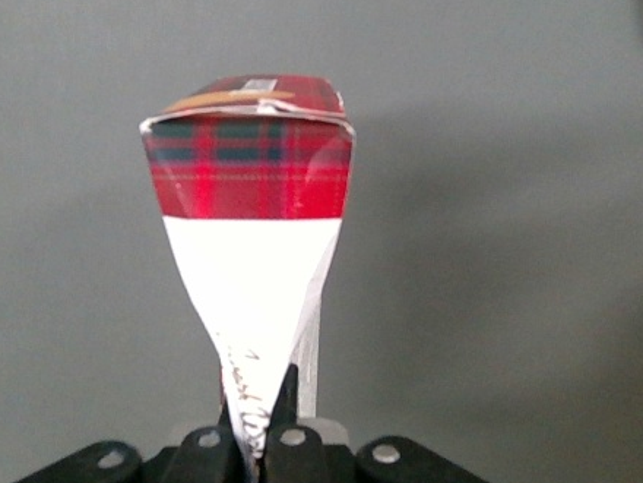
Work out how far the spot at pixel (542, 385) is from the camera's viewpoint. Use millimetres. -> 410 mm.
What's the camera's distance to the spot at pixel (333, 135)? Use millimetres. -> 120 mm.
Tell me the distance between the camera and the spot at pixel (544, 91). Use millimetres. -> 344 mm.
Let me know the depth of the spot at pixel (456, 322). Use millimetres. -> 391 mm.
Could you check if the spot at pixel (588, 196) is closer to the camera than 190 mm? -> No.
